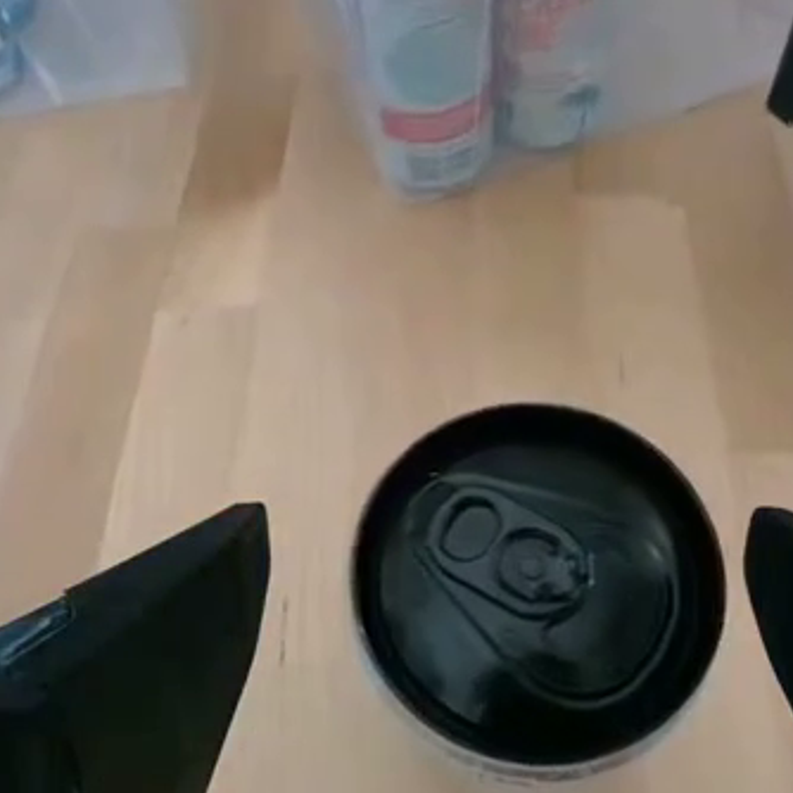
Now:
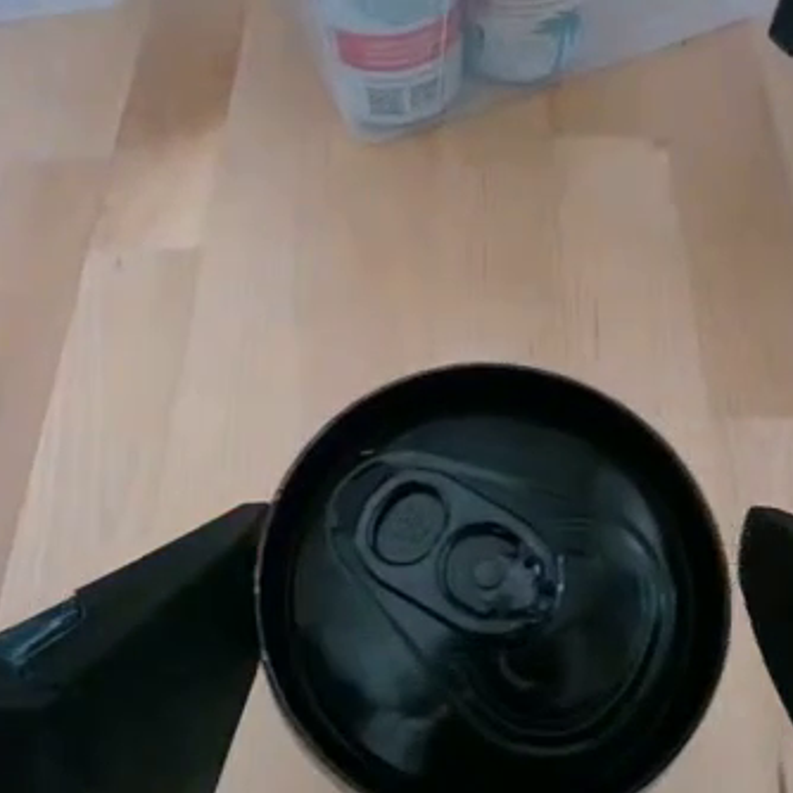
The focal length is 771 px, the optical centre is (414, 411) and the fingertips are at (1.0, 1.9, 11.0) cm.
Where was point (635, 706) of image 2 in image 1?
[650, 671]
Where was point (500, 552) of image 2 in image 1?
[543, 551]
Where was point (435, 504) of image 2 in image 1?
[490, 514]
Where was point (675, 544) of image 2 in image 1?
[682, 547]
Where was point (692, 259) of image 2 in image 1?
[708, 308]
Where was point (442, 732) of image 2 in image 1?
[497, 687]
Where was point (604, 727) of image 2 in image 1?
[626, 686]
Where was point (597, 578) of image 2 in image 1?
[621, 572]
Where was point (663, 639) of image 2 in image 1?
[673, 621]
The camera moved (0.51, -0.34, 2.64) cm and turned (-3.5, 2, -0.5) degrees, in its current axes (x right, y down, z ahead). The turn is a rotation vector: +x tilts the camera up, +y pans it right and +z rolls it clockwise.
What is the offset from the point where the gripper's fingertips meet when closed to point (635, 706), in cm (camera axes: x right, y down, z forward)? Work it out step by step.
Same point in image 1: (650, 671)
Lens distortion: small
Without the rotation = (650, 671) rotated by (3.5, -2, 0.5) degrees = (615, 619)
Parallax in y = 619 - 706 = -87 px
Pixels from centre = 619 - 411 = 208 px
Depth = (focal length * move down - pixels from centre * move ahead) / parallax = (771 * (-0.34) - 208 * 2.64) / (-87) = (-262.14 - 549.12) / (-87) = -811.26 / (-87) = 9.3 cm
Right of the camera = (x - centre x) * depth / focal length = (635 - 414) * 9.3 / 771 = 2.7 cm
Down from the camera = (y - centre y) * depth / focal length = (706 - 411) * 9.3 / 771 = 3.6 cm
From the fingertips = (right, down, depth) - fingertips = (2.7, 3.6, 9.3) - (1.0, 1.9, 11.0) = (1.7, 1.7, -1.7) cm
Between the fingers? maybe
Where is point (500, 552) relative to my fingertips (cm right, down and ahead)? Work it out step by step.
Same point in image 1: (543, 551)
Lens distortion: small
Without the rotation = (543, 551) rotated by (3.5, -2, 0.5) degrees = (513, 503)
Parallax in y = 503 - 552 = -49 px
Pixels from centre = 503 - 411 = 92 px
Depth = (focal length * move down - pixels from centre * move ahead) / parallax = (771 * (-0.34) - 92 * 2.64) / (-49) = (-262.14 - 242.88) / (-49) = -505.02 / (-49) = 10.3 cm
Right of the camera = (x - centre x) * depth / focal length = (500 - 414) * 10.3 / 771 = 1.1 cm
Down from the camera = (y - centre y) * depth / focal length = (552 - 411) * 10.3 / 771 = 1.9 cm
From the fingertips = (right, down, depth) - fingertips = (1.1, 1.9, 10.3) - (1.0, 1.9, 11.0) = (0.1, 0.0, -0.7) cm
Between the fingers? yes
